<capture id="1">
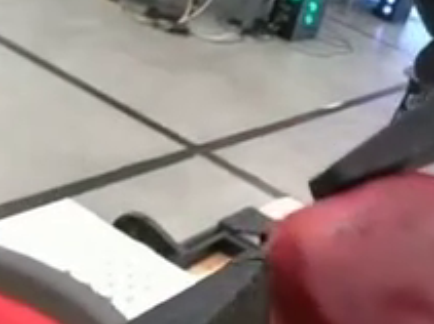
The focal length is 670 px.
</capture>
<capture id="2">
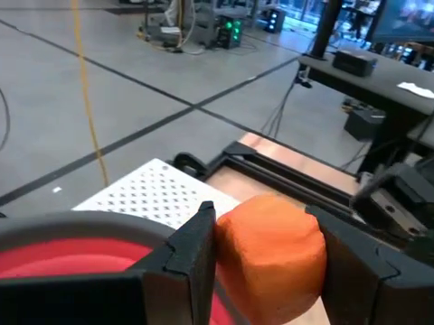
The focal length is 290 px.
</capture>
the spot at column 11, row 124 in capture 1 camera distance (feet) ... 9.3
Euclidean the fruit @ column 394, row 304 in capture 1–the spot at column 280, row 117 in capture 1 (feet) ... 11.5
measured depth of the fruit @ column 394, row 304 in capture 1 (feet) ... 0.3
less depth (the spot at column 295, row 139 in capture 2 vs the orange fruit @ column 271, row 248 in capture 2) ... orange fruit @ column 271, row 248 in capture 2
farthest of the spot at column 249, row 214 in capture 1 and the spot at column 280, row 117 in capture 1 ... spot at column 280, row 117 in capture 1
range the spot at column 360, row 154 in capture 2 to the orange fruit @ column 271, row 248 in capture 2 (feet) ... 9.2
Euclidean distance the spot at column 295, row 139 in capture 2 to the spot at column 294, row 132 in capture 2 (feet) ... 0.4
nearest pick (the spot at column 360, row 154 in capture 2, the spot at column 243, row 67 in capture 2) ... spot at column 360, row 154 in capture 2
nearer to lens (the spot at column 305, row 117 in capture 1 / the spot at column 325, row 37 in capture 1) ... spot at column 305, row 117 in capture 1
